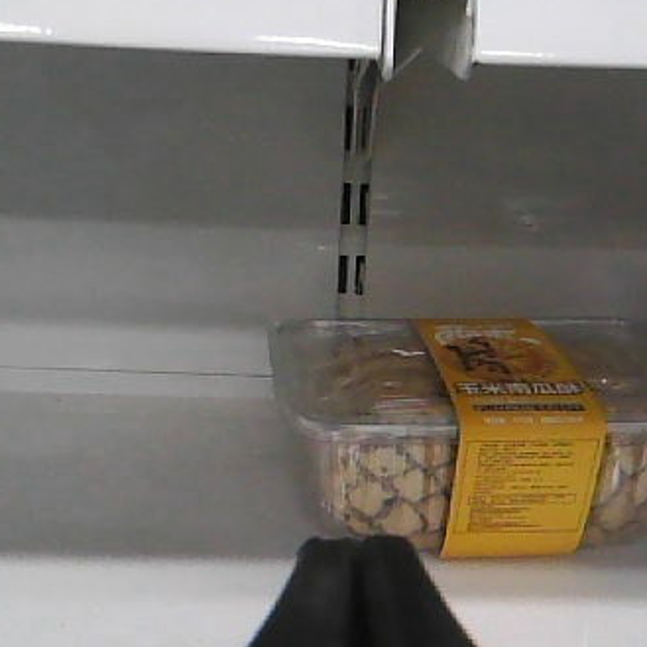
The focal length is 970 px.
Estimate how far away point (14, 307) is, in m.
0.67
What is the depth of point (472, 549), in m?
0.51
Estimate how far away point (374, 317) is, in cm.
67.5
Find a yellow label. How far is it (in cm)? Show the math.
Location: (528, 415)
Endpoints: (460, 440), (605, 423)
Apparent span = sqrt((605 - 460)^2 + (440 - 423)^2) = 146 px
Physical span ≈ 7.3 cm
Distance from the camera = focal length * physical span / apparent span = 970 * 7.3 / 146 = 48.5 cm
